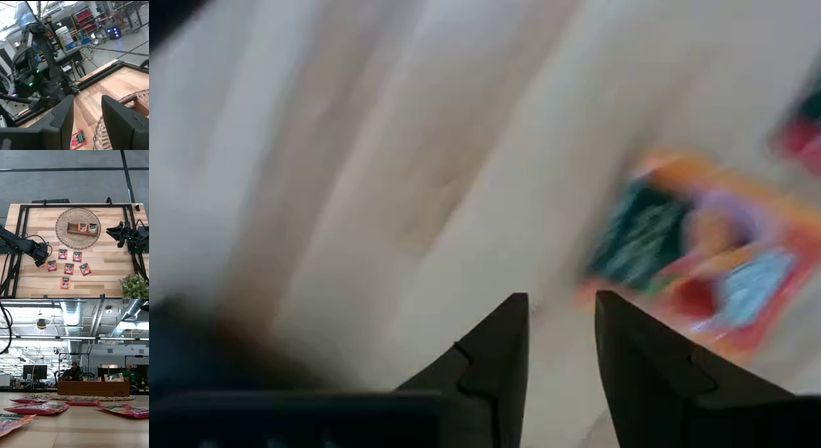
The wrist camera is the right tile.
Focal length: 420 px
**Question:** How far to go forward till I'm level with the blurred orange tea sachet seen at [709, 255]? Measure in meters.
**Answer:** 0.053 meters.

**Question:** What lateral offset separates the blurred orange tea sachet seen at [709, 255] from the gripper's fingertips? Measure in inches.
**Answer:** Right: 2.3 inches.

